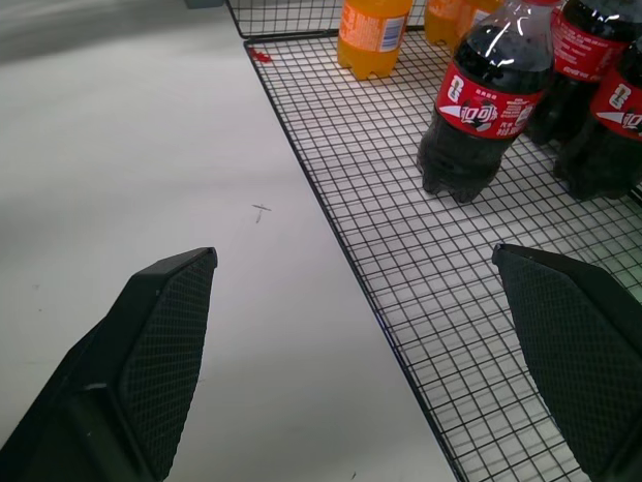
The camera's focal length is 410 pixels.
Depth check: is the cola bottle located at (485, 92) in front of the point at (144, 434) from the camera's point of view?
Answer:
no
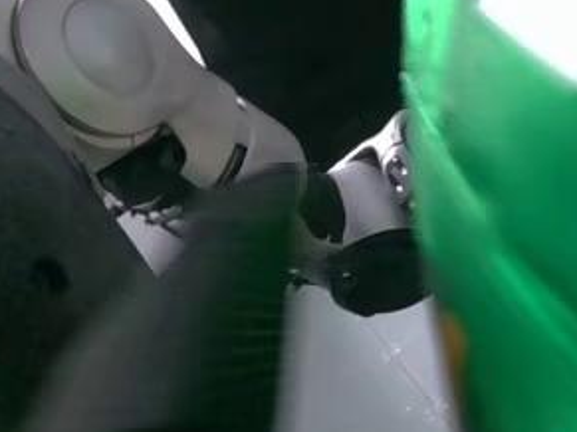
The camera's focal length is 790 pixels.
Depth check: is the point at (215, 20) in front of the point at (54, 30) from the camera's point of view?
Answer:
no
